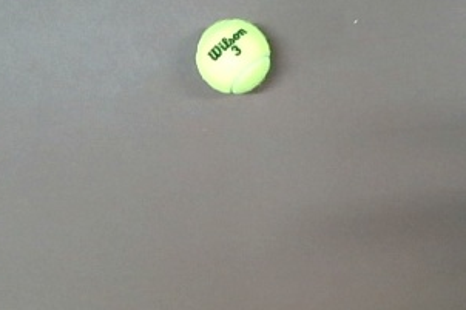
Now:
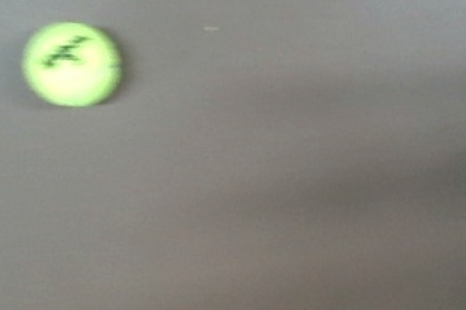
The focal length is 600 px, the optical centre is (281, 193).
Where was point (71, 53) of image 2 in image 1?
[233, 44]
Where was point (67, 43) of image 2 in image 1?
[230, 37]
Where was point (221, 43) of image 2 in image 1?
[364, 35]
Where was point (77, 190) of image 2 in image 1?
[232, 170]
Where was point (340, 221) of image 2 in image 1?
out of view
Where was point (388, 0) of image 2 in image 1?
out of view
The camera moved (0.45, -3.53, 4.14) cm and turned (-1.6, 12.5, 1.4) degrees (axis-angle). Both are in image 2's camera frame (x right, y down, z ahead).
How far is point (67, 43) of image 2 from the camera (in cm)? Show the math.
Same point in image 1: (230, 37)
Lens distortion: small
Corrected for the turn = (230, 37) rotated by (1.6, -12.5, -1.4) degrees = (88, 14)
Disparity in y = 14 - 43 = -29 px
Pixels from centre = 14 - 193 = -179 px
Depth = (focal length · move down - pixels from centre · move ahead) / disparity = (600 · (-3.53) - (-179) · 4.14) / (-29) = (-2118 - (-741.06)) / (-29) = -1376.94 / (-29) = 47.5 cm
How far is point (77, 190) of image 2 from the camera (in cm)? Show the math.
Same point in image 1: (232, 170)
Lens distortion: small
Corrected for the turn = (232, 170) rotated by (1.6, -12.5, -1.4) degrees = (95, 155)
Disparity in y = 155 - 190 = -35 px
Pixels from centre = 155 - 193 = -38 px
Depth = (focal length · move down - pixels from centre · move ahead) / disparity = (600 · (-3.53) - (-38) · 4.14) / (-35) = (-2118 - (-157.32)) / (-35) = -1960.68 / (-35) = 56.0 cm
